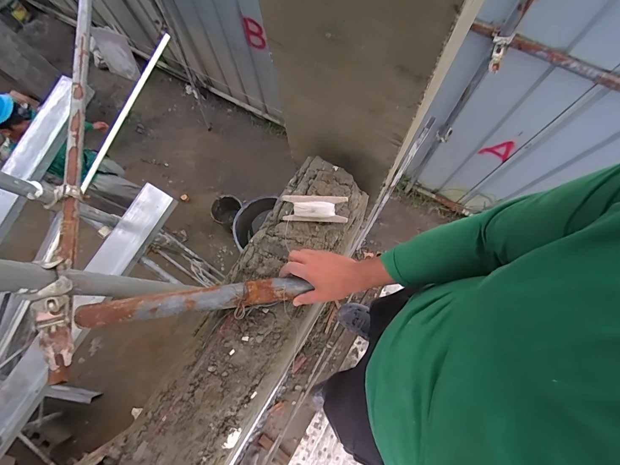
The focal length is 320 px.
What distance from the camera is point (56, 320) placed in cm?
56.5

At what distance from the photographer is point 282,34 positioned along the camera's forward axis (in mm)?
554

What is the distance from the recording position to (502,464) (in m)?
0.20

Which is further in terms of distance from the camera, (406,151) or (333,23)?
(406,151)

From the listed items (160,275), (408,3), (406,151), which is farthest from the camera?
(160,275)

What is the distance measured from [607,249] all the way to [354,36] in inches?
16.04

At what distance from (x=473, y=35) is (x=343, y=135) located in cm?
108.6

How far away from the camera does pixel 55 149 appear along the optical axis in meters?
1.49

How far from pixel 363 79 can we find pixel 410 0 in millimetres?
178

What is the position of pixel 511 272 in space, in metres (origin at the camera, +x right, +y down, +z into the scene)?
(0.172, 0.034, 0.274)

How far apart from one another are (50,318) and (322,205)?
21.22 inches

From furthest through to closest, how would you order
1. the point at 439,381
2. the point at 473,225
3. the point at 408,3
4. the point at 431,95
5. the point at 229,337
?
the point at 431,95, the point at 229,337, the point at 473,225, the point at 408,3, the point at 439,381

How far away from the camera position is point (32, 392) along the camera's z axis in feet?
4.06

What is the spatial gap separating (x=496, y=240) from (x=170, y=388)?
26.00 inches

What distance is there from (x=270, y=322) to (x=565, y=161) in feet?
6.96

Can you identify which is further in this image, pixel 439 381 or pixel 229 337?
pixel 229 337

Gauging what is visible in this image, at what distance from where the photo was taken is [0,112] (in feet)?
6.06

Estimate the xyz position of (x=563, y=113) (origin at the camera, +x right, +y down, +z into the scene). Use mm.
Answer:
(1241, -583, 1578)

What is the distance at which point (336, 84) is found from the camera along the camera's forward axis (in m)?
0.60

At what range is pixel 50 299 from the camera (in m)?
0.52

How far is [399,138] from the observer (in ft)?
2.05

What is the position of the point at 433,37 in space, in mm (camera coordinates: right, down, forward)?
(150, -236, 389)

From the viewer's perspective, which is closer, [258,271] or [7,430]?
[258,271]
